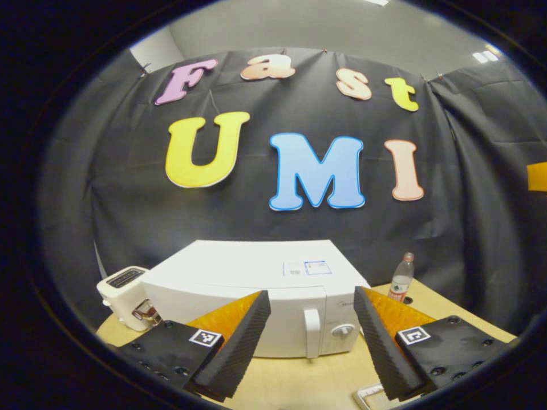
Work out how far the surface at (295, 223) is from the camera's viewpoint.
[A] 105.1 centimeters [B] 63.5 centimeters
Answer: [B]
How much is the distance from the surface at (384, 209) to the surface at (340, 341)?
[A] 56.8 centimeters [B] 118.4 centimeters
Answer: [A]
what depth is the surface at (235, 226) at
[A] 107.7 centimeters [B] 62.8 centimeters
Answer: [B]
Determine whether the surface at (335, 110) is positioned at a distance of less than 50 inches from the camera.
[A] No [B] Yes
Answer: [B]
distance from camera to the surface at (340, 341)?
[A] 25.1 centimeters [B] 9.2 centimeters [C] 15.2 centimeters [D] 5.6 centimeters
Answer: [A]
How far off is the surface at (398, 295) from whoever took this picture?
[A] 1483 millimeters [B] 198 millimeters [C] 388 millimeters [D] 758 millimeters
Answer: [C]
